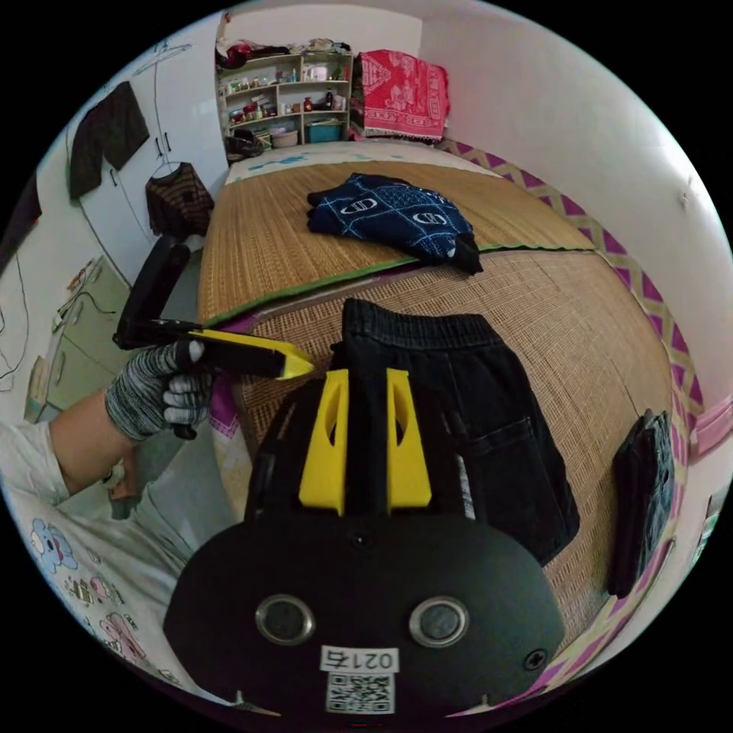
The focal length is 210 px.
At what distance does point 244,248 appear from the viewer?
1.309 feet

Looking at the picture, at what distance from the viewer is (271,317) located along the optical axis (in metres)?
0.317

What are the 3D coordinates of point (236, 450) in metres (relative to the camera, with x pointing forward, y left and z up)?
(0.243, 0.175, -0.102)

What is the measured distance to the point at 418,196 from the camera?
0.424 m

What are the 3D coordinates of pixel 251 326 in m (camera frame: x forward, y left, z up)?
(0.310, 0.187, 0.075)

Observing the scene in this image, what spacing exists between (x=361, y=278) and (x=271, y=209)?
0.440 metres

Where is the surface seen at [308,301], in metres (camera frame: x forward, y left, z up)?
(0.333, 0.098, 0.116)

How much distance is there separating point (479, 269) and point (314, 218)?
1.292 ft

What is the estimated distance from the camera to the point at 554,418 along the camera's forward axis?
0.276m

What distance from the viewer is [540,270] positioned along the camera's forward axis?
46.8cm

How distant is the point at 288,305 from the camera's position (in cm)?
32.7

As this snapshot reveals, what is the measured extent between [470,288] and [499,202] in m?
0.815

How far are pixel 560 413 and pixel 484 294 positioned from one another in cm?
26.6

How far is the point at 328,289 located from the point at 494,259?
1.392ft

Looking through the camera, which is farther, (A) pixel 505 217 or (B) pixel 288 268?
(A) pixel 505 217

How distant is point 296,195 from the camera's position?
551 millimetres

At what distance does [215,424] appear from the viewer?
25.1 centimetres

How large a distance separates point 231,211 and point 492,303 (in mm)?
805

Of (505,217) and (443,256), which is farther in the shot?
(505,217)

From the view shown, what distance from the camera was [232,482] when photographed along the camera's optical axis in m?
0.226

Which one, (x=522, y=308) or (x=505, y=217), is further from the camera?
(x=505, y=217)
